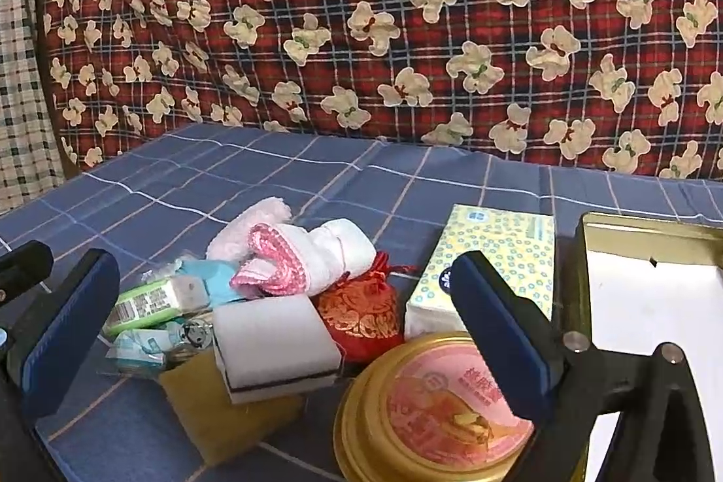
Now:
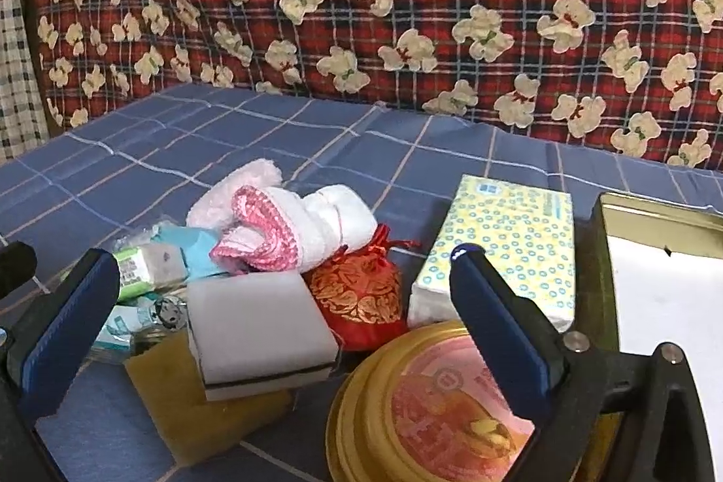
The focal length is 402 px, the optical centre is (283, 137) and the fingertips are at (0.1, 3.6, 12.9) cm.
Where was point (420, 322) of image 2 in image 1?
[414, 335]
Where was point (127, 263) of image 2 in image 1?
[158, 292]
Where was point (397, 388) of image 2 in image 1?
[392, 389]
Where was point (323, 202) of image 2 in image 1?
[327, 235]
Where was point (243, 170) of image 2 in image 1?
[256, 208]
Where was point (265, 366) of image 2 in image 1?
[281, 372]
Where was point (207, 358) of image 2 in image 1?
[231, 368]
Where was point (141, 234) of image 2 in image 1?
[165, 267]
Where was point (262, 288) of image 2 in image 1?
[276, 307]
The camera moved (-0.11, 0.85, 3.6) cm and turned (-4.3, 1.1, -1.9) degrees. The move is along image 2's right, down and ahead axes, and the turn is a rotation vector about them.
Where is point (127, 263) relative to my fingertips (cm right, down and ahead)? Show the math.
Match in image 1: (158, 292)
Lens distortion: noticeable, but triangulation still works here
Without the rotation = (158, 292) rotated by (4.3, -1.1, 1.9) degrees = (148, 255)
Disparity in x = 148 - 127 = 21 px
Pixels from centre = 148 - 283 = -135 px
Depth = (focal length * move right - pixels from centre * move ahead) / disparity = (402 * (-0.11) - (-135) * 3.6) / 21 = (-44.22 - (-486)) / 21 = 441.78 / 21 = 21.0 cm
Right of the camera: about -8.9 cm
Down from the camera: about 7.2 cm
Offset = (right, down, depth) - fingertips = (-8.9, 7.2, 21.0) - (0.1, 3.6, 12.9) = (-9.0, 3.6, 8.1) cm
Between the fingers? no
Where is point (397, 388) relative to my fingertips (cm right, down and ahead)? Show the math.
Match in image 1: (392, 389)
Lens distortion: too large to triangulate
Depth: about 13.4 cm
Right of the camera: about 4.6 cm
Down from the camera: about 10.1 cm
Offset = (right, down, depth) - fingertips = (4.6, 10.1, 13.4) - (0.1, 3.6, 12.9) = (4.5, 6.5, 0.5) cm
Between the fingers? no
